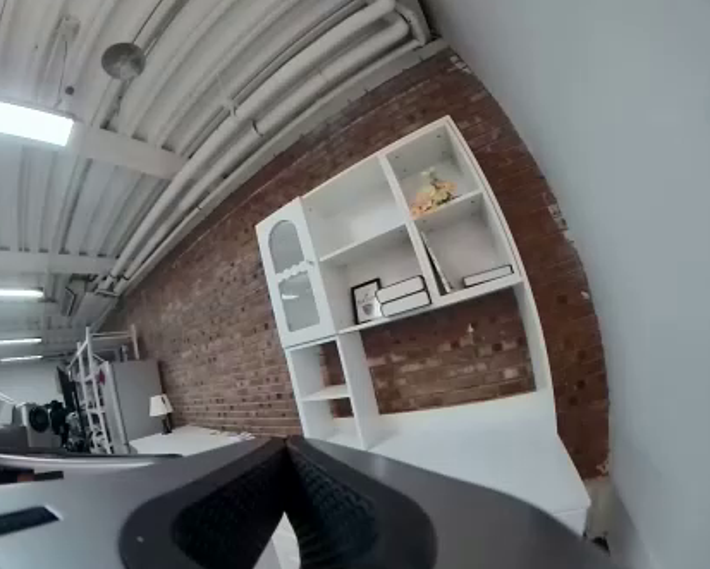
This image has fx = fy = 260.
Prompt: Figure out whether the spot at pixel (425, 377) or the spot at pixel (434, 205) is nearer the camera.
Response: The spot at pixel (434, 205)

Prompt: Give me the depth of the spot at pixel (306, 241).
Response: 1.13 metres

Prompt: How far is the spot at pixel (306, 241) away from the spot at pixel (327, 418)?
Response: 0.89 metres

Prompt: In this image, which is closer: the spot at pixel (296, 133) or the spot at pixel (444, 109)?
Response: The spot at pixel (444, 109)

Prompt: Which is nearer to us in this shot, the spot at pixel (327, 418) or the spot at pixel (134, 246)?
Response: The spot at pixel (327, 418)

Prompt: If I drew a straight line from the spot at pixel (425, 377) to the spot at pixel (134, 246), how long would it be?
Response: 2.58 metres

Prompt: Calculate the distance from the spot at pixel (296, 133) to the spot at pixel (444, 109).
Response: 0.91 metres

